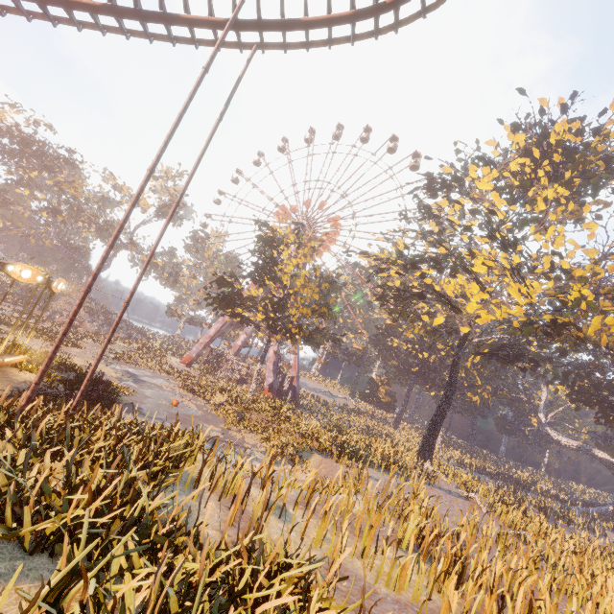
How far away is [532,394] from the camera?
71625mm

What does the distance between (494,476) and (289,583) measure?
53382mm

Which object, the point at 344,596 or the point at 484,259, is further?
the point at 484,259

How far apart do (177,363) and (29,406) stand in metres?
39.5

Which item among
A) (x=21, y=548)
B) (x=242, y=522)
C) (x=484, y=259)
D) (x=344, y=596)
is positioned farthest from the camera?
(x=484, y=259)

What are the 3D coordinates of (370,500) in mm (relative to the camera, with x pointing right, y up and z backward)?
(2325, -7045, -11188)

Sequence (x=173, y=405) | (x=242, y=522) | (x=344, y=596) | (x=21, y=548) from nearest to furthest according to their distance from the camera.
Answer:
(x=21, y=548)
(x=344, y=596)
(x=242, y=522)
(x=173, y=405)

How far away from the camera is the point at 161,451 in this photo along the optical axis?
8.45 metres

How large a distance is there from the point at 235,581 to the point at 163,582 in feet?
4.86

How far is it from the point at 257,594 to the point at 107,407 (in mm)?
15671

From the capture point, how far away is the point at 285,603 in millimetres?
5102

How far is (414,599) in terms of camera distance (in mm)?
6895

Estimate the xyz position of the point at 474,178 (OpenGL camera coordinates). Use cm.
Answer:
(1414, 1081, -2592)

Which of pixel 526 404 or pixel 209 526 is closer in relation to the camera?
pixel 209 526

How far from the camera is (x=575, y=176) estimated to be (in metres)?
24.8

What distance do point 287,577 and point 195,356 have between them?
43.3 m

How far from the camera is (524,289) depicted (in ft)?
61.2

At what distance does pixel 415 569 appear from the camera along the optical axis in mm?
8219

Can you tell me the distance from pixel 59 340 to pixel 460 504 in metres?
21.3

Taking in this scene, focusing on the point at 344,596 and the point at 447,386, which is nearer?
the point at 344,596

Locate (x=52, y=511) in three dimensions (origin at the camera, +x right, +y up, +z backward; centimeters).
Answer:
(-402, -323, -485)

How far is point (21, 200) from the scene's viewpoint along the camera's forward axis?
62094mm

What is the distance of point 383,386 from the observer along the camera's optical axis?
54344 millimetres
